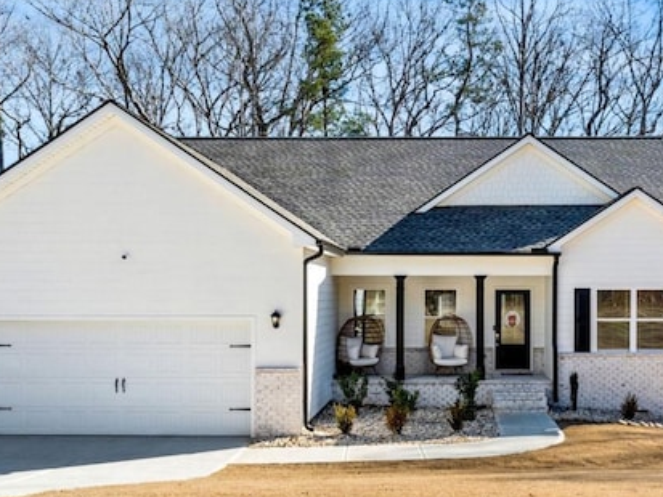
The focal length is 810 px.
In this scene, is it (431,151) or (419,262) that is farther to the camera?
(431,151)

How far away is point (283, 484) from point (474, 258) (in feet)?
28.4

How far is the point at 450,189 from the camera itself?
20003mm

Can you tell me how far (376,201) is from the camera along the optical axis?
20.4 metres

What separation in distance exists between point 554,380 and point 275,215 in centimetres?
726

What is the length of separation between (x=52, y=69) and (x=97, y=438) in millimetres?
23505

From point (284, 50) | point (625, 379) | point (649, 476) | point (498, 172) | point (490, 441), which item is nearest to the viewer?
point (649, 476)

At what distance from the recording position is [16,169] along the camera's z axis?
1484 centimetres

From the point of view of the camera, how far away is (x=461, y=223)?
19263 millimetres

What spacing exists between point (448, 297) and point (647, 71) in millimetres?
21937

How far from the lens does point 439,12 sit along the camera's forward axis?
1481 inches

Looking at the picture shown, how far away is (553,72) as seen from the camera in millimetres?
36855

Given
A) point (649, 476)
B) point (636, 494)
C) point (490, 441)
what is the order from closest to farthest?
point (636, 494) < point (649, 476) < point (490, 441)

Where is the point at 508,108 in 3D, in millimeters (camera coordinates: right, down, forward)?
(7938, -6305, 36830)

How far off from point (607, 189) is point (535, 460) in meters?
8.99

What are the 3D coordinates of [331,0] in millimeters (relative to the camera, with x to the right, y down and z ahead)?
(2, -10738, 35582)

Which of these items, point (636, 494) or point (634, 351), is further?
point (634, 351)

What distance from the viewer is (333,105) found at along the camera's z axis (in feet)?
118

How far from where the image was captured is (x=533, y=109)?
36018 millimetres

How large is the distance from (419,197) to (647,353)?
664 centimetres

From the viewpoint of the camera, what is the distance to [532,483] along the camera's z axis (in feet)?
33.7

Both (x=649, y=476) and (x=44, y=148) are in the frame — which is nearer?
(x=649, y=476)

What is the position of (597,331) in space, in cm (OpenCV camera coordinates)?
(566, 176, 1729)
